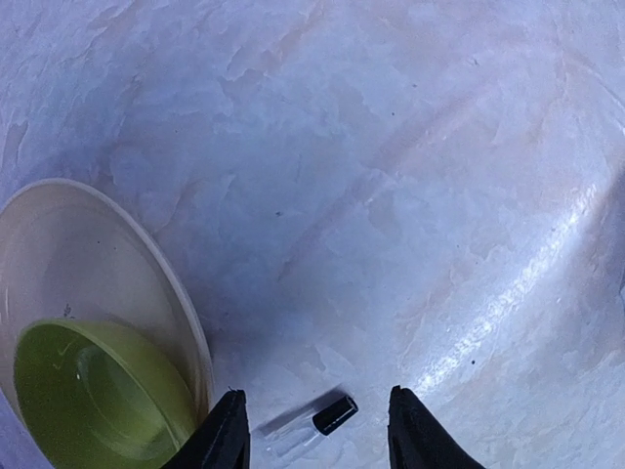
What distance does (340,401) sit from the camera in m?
0.158

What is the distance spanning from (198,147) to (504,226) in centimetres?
15.6

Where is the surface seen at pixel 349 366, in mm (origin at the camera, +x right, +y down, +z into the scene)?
(17, 65, 161)

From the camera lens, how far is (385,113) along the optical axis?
154mm

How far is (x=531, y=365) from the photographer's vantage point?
5.91 inches

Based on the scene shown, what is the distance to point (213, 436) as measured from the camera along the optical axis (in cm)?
6.7

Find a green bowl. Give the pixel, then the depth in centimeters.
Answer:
[88, 391], 16.2 centimeters

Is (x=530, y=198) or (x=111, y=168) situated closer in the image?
(x=530, y=198)

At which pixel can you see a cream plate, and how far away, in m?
[107, 264], 0.170 m

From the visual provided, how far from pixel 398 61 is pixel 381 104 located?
0.026 metres

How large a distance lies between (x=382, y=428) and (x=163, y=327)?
128mm

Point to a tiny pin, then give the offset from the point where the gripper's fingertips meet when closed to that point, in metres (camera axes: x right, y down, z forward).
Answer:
(335,415), offset (0.009, 0.037, 0.059)

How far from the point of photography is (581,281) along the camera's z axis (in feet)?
0.476

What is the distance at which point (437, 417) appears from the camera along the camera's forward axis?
157mm

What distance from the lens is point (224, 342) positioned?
0.551ft

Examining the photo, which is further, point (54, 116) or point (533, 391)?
point (54, 116)

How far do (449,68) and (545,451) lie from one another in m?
0.229

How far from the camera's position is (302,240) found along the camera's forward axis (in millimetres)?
161

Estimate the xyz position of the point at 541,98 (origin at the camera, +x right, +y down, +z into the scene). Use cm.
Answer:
(11.9, -7.2, 14.3)
